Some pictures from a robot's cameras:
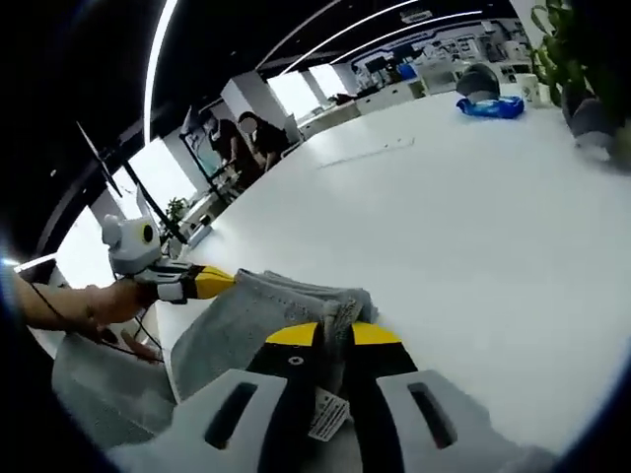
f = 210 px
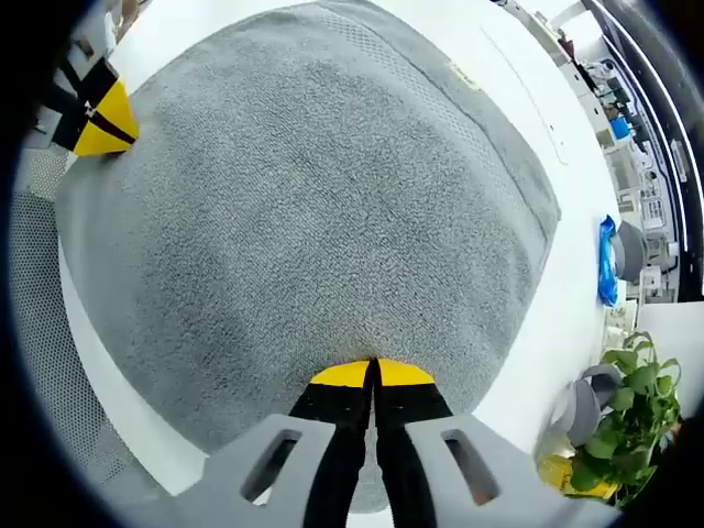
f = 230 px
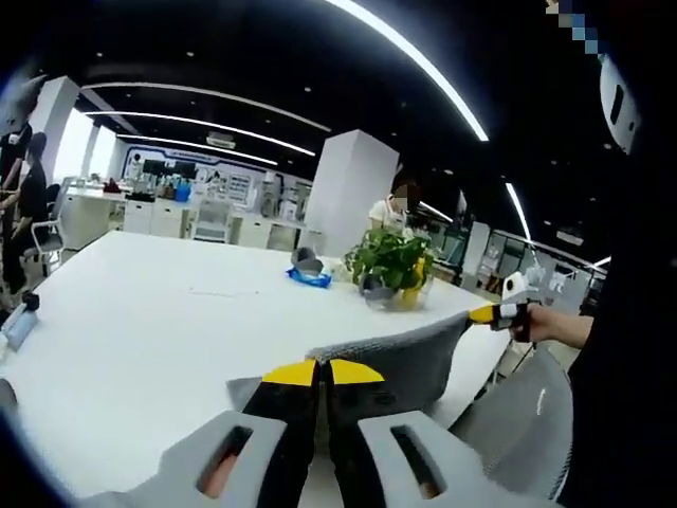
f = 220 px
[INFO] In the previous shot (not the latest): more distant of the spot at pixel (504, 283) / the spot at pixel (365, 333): the spot at pixel (504, 283)
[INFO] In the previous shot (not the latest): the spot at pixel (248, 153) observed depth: 10.2 cm
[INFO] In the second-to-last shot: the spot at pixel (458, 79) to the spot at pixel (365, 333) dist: 22.9 cm
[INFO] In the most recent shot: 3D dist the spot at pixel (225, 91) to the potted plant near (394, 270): 401.0 cm
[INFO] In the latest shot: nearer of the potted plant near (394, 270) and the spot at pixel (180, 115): the potted plant near (394, 270)
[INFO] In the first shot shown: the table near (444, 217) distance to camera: 18.9 cm
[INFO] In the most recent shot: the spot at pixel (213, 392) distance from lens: 25.1 cm
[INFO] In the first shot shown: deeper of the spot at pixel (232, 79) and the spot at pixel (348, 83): the spot at pixel (348, 83)
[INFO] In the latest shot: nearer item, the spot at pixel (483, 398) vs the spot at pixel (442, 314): the spot at pixel (483, 398)
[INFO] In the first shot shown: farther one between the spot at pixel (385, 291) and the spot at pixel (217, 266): the spot at pixel (217, 266)
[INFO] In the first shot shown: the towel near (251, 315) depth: 16.8 cm
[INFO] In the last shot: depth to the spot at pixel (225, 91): 273.4 cm
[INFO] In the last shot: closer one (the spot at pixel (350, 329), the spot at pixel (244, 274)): the spot at pixel (350, 329)
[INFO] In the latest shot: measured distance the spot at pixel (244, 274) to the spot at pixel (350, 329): 42.9 cm
